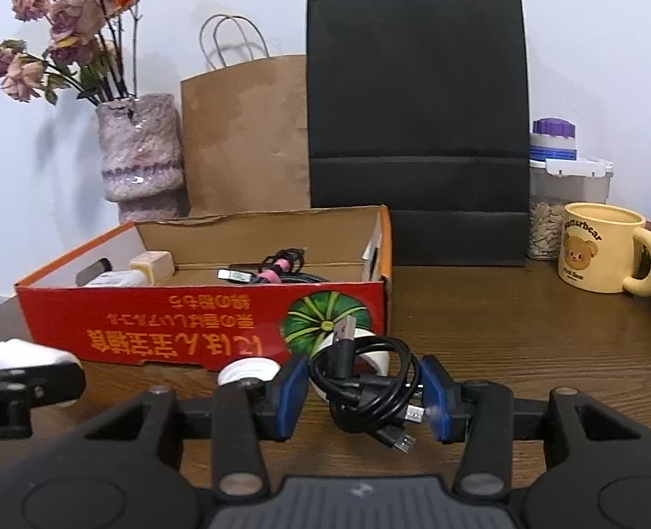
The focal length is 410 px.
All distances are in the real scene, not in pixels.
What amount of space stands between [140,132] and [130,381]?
1.237 ft

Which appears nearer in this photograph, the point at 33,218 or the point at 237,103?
the point at 237,103

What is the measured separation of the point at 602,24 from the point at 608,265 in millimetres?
371

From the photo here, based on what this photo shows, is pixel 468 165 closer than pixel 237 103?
Yes

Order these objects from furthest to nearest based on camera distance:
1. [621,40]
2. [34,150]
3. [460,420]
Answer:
[34,150], [621,40], [460,420]

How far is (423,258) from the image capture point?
0.468 metres

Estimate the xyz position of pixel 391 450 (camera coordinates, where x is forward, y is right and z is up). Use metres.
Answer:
(0.206, 0.034, -0.102)

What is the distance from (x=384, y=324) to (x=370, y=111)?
277 millimetres

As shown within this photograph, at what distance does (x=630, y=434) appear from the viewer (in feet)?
0.197

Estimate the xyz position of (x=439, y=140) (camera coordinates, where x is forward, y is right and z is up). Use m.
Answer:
(0.426, 0.124, 0.137)

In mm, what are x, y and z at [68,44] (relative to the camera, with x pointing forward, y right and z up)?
(392, -337, 278)

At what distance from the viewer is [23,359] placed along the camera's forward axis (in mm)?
165

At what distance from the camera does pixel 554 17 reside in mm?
429

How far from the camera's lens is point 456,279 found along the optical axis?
1.381 feet

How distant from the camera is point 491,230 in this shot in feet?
1.437

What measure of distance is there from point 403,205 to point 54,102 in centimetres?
53.5

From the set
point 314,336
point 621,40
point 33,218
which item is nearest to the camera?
point 314,336

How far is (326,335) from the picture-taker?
264 mm

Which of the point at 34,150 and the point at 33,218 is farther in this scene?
the point at 33,218

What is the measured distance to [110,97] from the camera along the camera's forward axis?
52.2 centimetres

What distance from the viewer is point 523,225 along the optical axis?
1.396 feet

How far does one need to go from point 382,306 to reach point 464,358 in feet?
0.270

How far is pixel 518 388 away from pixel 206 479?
0.199 meters
